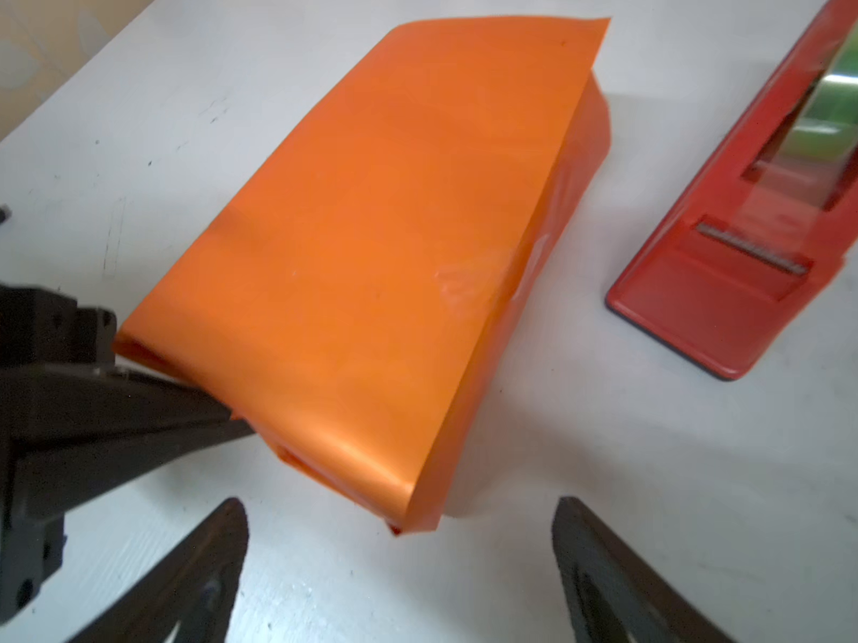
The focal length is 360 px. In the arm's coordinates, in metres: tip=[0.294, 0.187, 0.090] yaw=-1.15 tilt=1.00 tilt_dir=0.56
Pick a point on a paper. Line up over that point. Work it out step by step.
Paper: at (363, 261)
Spot straight below the gripper: (396, 518)
Error right in the image ≈ -0.012 m
Error up in the image ≈ 0.079 m
Image right, in the arm's axes = (cos(yaw), sin(yaw)) = (cos(-1.15), sin(-1.15)) = (0.408, -0.913)
Image up, in the arm's axes = (-sin(yaw), cos(yaw)) = (0.913, 0.408)
Move = error right × image right + error up × image up = -0.012 × (0.408, -0.913) + 0.079 × (0.913, 0.408) = (0.067, 0.043) m
Target = tip + move = (0.294, 0.187) + (0.067, 0.043) = (0.361, 0.230) m
Length of the move = √(0.067² + 0.043²) = 0.080 m
Lined up before moving (within 0.02 m)? 0.080 ≥ 0.02, so no
